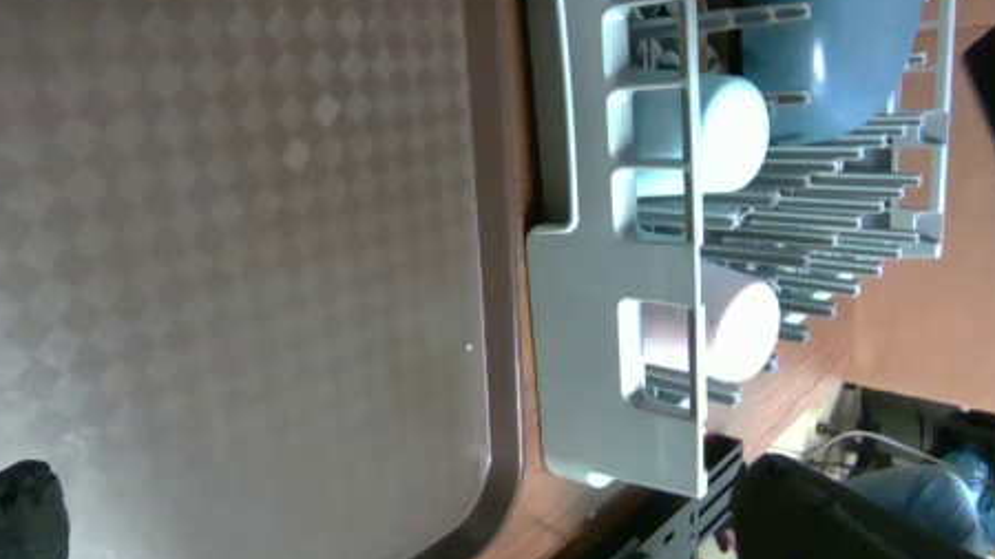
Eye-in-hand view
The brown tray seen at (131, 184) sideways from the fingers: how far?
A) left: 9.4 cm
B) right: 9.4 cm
A
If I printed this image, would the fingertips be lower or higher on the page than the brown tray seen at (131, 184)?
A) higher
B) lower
B
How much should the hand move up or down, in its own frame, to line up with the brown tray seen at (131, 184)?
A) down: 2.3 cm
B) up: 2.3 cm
A
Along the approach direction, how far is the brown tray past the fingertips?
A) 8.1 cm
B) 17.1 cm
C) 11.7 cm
B
